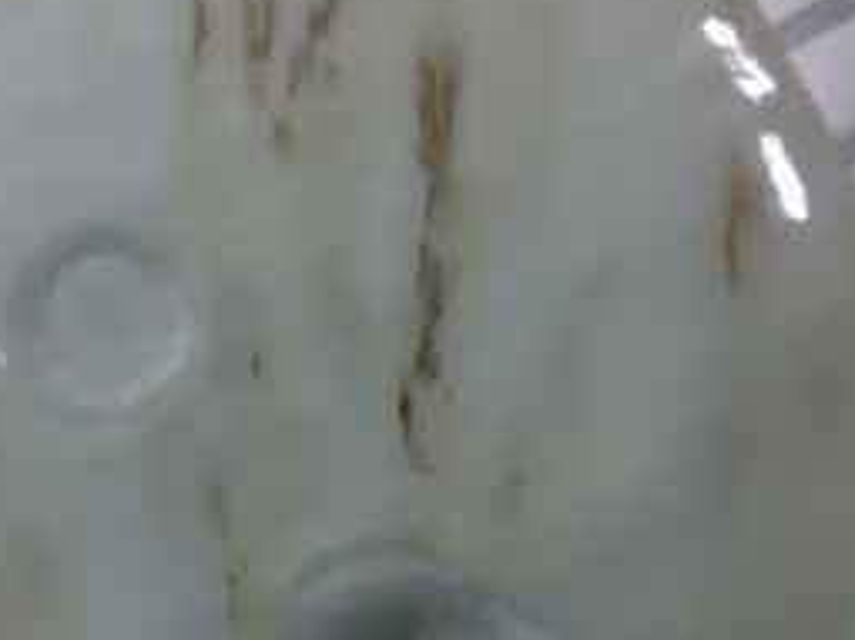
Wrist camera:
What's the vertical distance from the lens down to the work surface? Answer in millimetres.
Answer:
about 427 millimeters
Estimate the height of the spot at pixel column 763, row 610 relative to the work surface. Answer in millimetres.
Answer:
about 0 millimeters
